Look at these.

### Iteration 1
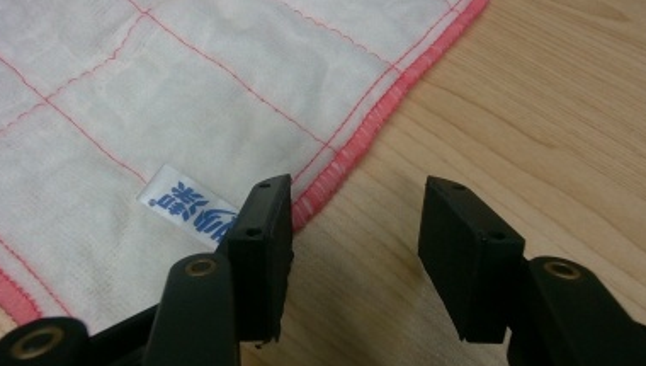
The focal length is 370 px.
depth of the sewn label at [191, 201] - 11.3 centimeters
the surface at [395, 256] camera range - 11.2 centimeters

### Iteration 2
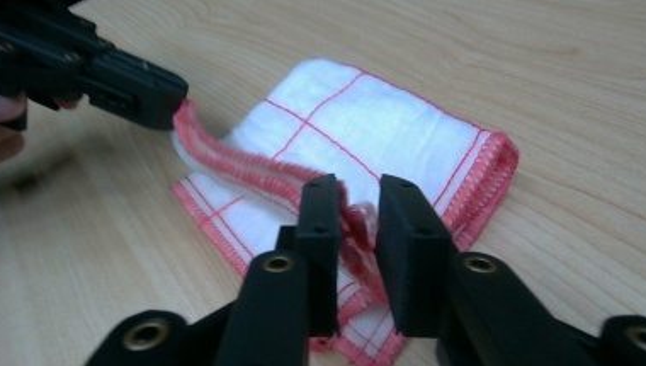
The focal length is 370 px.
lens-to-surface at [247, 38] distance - 31.5 centimeters
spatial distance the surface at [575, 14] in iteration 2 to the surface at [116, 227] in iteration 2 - 32.3 centimeters
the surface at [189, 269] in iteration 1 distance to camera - 6.8 centimeters
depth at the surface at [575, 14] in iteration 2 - 25.1 centimeters
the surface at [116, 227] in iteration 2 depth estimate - 20.9 centimeters
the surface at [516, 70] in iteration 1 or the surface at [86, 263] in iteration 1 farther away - the surface at [516, 70] in iteration 1
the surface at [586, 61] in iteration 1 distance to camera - 15.9 centimeters
